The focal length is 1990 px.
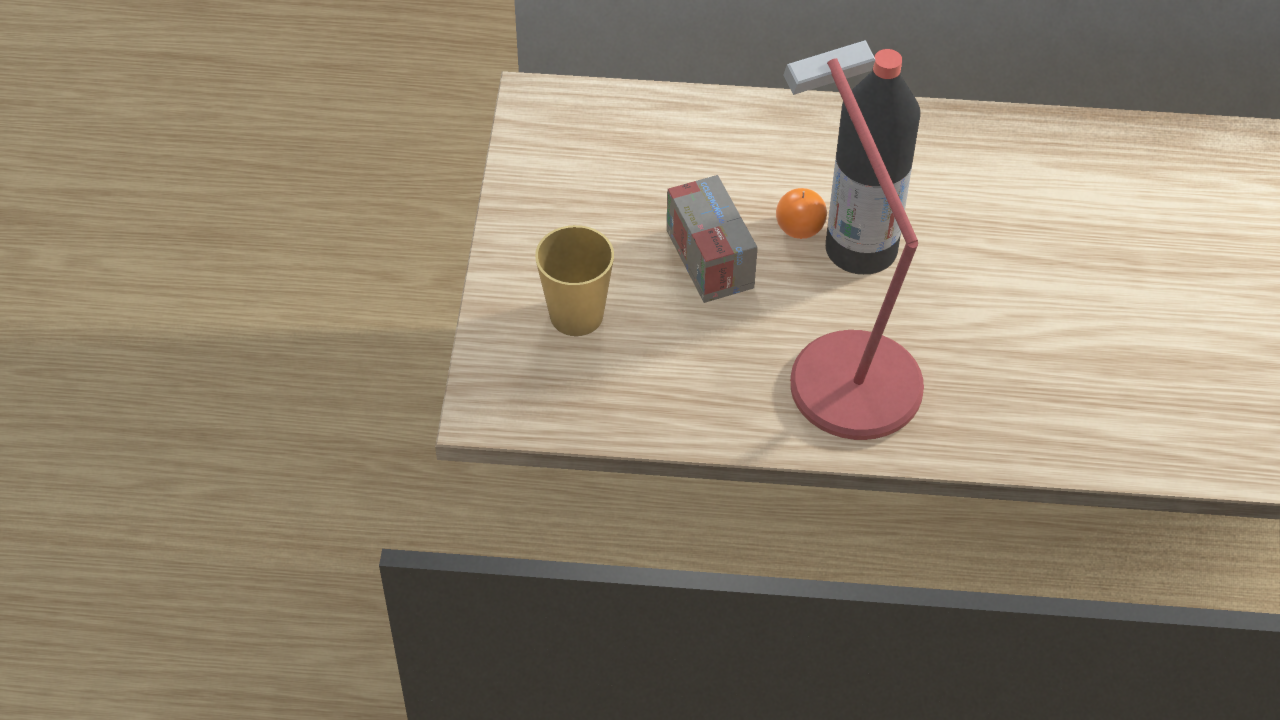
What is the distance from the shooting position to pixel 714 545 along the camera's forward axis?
10.180ft

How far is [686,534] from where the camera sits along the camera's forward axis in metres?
3.115

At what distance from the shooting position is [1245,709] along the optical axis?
2.054 metres

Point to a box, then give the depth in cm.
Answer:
[711,238], 231.3 cm

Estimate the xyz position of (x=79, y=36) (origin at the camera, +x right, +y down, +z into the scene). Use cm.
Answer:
(-106.7, -61.6, 379.3)

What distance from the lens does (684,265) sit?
93.93 inches

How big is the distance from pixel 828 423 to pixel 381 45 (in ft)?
6.017

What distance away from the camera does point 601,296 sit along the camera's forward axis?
2.272m

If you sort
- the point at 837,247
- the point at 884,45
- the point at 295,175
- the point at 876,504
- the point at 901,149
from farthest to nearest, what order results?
the point at 295,175, the point at 876,504, the point at 884,45, the point at 837,247, the point at 901,149

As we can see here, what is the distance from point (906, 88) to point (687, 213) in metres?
0.306

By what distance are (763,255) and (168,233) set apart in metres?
1.468

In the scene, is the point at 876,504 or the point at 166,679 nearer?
the point at 166,679

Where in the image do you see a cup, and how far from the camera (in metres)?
(575, 265), 2.320 metres

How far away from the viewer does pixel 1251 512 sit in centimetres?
219.7

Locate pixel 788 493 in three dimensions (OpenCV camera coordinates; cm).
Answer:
(23.6, 21.2, 316.3)

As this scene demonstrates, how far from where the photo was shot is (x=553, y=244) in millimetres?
2285

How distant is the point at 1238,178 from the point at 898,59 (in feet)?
1.876

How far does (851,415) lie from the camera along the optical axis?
2.230 metres

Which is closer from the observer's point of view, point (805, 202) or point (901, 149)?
point (901, 149)
